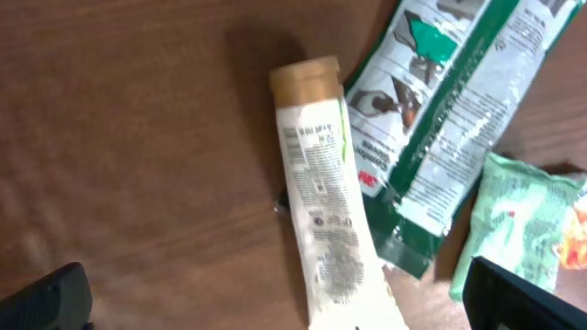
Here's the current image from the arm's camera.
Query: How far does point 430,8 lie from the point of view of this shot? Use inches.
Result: 11.0 inches
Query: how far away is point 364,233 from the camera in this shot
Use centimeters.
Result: 25.7 centimeters
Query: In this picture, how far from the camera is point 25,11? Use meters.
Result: 0.242 meters
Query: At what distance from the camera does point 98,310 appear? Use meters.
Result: 0.280 meters
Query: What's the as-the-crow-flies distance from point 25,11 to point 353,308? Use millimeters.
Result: 308 millimeters
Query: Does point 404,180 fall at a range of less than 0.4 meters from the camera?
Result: yes
